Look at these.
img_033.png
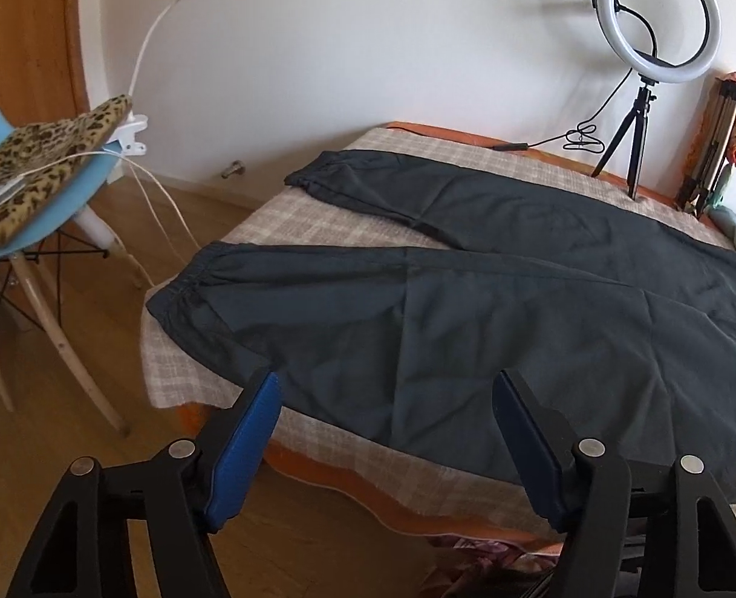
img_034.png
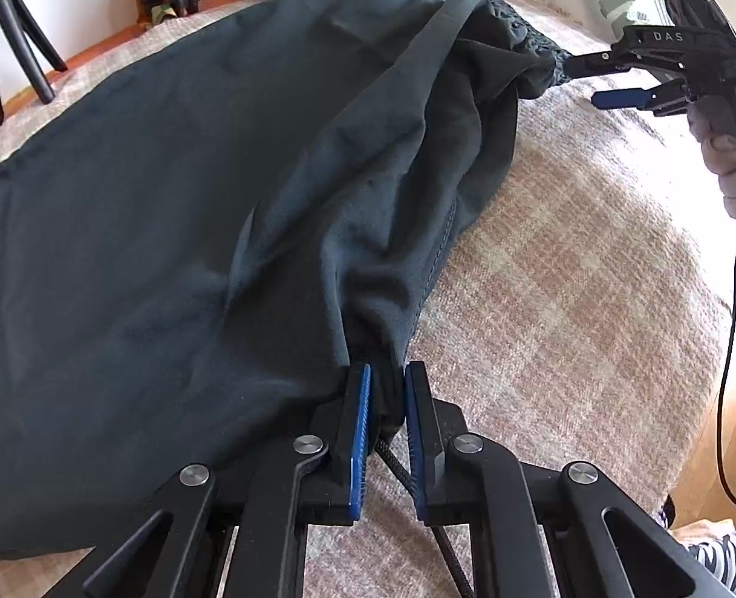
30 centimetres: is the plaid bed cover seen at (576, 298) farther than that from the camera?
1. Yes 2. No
2

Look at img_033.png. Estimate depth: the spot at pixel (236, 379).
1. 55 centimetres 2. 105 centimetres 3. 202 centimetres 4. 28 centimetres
4

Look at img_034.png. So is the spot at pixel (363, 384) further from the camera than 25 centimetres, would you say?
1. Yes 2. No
2

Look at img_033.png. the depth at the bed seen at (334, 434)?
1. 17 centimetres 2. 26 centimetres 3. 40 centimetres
2

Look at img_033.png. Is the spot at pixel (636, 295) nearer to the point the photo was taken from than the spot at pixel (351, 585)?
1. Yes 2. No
1

